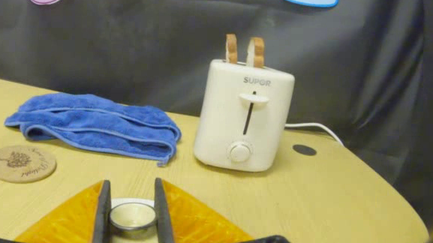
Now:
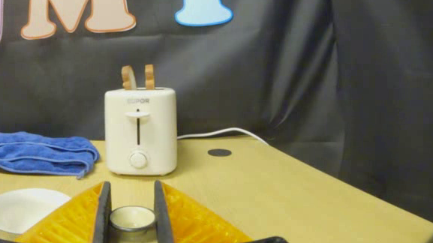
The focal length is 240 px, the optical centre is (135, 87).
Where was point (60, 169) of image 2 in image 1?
[137, 150]
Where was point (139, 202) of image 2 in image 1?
[238, 207]
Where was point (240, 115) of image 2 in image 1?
[329, 111]
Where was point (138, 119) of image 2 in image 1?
[252, 104]
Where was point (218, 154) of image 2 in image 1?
[303, 151]
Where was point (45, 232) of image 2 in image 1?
on the gripper
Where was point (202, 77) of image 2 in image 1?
[298, 61]
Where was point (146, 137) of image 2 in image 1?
[255, 127]
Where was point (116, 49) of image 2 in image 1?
[207, 12]
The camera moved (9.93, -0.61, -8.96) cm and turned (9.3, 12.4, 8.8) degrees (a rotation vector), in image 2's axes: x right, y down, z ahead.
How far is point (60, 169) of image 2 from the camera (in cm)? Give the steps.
In image 1: (137, 150)
Lens distortion: too large to triangulate
Depth ≈ 44.6 cm
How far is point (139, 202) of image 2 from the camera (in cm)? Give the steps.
In image 1: (238, 207)
Lens distortion: too large to triangulate
Depth ≈ 33.8 cm
